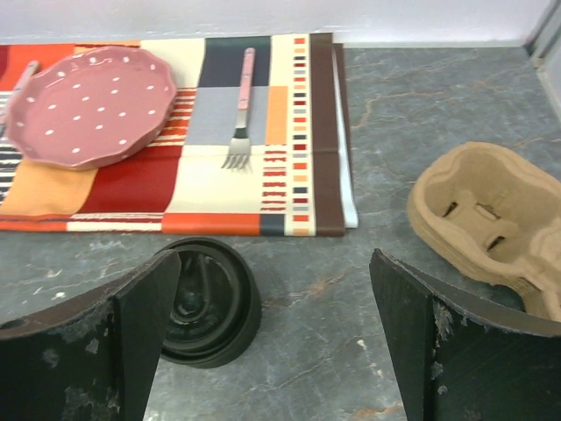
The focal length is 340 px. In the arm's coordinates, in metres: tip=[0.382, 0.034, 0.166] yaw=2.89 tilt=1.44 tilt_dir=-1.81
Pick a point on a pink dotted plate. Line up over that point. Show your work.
Pink dotted plate: pixel (86, 113)
Where the gripper would land: (285, 339)
Error right in the image ≈ -0.234 m
Error up in the image ≈ 0.257 m
Image right, in the arm's axes = (cos(yaw), sin(yaw)) = (cos(2.89), sin(2.89)) = (-0.969, 0.249)
Image up, in the arm's axes = (-sin(yaw), cos(yaw)) = (-0.249, -0.969)
Move = error right × image right + error up × image up = -0.234 × (-0.969, 0.249) + 0.257 × (-0.249, -0.969) = (0.163, -0.307) m
Goal = tip + move = (0.382, 0.034) + (0.163, -0.307) = (0.545, -0.273) m
Distance to move = √(0.163² + (-0.307)²) = 0.348 m
Already lined up (within 0.02 m)? 0.348 ≥ 0.02, so no
